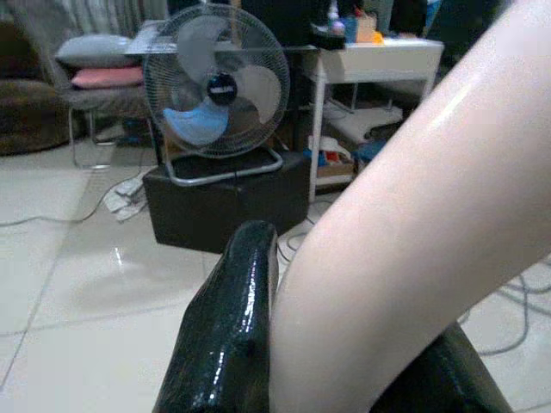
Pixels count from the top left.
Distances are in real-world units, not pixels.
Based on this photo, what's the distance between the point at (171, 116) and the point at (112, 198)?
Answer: 63.8 centimetres.
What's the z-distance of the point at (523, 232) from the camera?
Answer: 5.8 centimetres.
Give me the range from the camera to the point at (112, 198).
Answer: 144.6 centimetres.
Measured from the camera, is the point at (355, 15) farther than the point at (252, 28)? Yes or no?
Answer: Yes.
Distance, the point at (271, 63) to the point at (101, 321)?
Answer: 87.7 centimetres.
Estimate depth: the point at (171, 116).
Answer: 98.8 centimetres.
